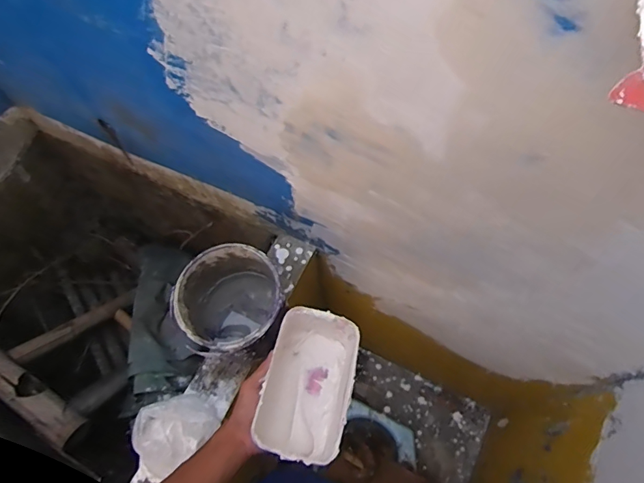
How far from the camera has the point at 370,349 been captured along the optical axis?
1626mm

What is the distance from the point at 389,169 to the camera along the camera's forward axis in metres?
0.60

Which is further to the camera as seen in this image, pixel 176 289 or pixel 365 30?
pixel 176 289

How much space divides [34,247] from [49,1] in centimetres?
91.8

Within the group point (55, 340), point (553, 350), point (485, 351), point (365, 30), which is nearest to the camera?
point (365, 30)

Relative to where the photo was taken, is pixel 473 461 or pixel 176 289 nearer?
pixel 176 289

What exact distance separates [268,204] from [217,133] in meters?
0.20

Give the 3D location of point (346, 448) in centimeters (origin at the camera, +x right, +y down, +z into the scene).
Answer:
(8.4, 70.7, 150.0)

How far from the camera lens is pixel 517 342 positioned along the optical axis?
0.89m

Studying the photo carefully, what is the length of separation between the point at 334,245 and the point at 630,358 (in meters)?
0.56

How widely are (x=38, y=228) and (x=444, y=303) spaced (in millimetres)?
1201

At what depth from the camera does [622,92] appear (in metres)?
0.25

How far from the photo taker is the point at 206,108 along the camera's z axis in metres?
0.69

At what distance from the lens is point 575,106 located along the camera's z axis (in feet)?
1.24

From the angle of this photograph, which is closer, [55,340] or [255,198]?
[255,198]

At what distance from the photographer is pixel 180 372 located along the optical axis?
3.806 ft

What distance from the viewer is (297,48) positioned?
0.48m

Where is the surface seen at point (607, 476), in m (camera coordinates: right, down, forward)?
(0.483, 0.398, 0.753)

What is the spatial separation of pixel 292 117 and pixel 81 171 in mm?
1053

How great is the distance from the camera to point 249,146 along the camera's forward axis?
0.72 m

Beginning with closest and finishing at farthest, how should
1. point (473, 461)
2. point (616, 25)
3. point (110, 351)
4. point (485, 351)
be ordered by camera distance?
point (616, 25) → point (485, 351) → point (110, 351) → point (473, 461)

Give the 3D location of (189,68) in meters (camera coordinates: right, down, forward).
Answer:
(-0.191, -0.249, 0.623)

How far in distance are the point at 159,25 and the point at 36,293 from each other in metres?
1.13
